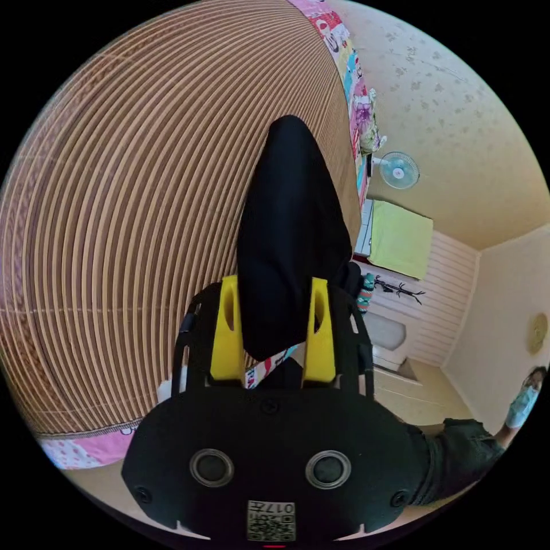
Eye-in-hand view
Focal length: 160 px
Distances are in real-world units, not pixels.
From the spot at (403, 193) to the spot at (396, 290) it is 1.6 m.
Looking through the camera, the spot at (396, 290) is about 2.3 m away.
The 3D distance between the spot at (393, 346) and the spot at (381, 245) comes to 1.8 m.
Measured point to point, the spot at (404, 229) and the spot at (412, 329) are 1.7 m apart.
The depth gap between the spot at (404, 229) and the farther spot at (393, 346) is 0.3 m.
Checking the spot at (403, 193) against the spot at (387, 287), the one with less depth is the spot at (403, 193).
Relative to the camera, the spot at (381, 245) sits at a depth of 2.3 m.
